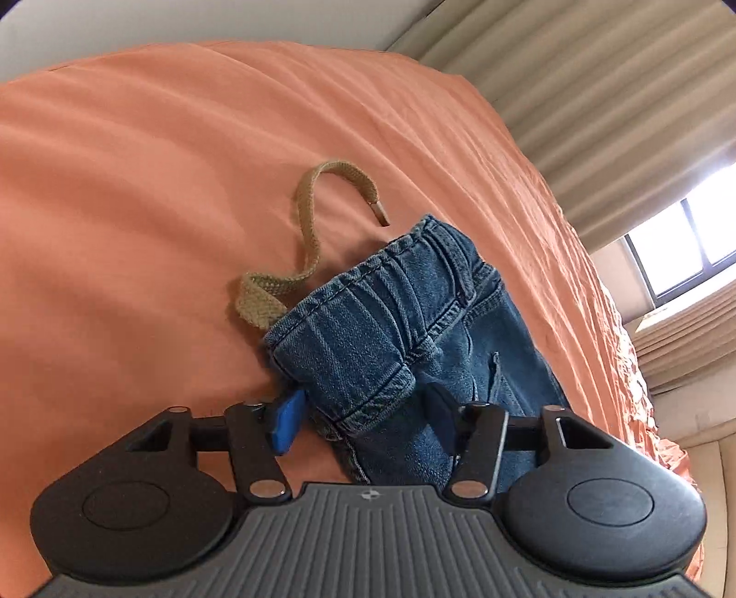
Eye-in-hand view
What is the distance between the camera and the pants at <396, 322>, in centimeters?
15.0
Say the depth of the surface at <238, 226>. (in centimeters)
16.2
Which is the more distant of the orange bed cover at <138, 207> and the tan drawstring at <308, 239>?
tan drawstring
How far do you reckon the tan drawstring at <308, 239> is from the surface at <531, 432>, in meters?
0.149
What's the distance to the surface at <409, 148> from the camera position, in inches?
12.6
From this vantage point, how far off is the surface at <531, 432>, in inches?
3.5
